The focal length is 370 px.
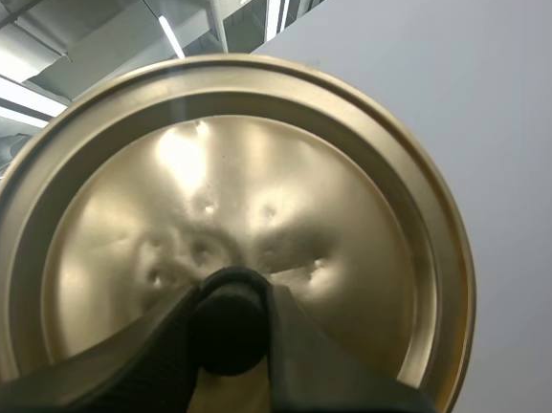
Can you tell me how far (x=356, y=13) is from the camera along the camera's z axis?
1.341 feet

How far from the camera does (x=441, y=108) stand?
0.399 meters

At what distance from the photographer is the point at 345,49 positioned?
409mm

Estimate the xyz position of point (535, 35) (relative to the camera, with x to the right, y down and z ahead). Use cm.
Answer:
(27.1, -17.8, 38.6)

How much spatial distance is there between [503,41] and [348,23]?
16.4 centimetres

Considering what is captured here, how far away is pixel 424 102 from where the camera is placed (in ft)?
1.310

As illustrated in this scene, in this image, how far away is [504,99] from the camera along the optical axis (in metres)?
0.389

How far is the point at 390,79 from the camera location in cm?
40.3

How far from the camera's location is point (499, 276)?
37.5 cm

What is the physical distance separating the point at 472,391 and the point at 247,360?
14.55 inches

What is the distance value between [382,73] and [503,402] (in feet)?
1.206

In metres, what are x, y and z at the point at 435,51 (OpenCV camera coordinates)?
(0.172, -0.168, 0.399)

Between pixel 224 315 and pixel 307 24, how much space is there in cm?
38.6

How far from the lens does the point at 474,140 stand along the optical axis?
39.2 cm

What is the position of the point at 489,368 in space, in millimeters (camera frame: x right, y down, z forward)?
(217, 165, 376)

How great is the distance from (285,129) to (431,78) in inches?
11.66

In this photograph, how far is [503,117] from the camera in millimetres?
388

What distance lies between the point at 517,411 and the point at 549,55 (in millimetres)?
370
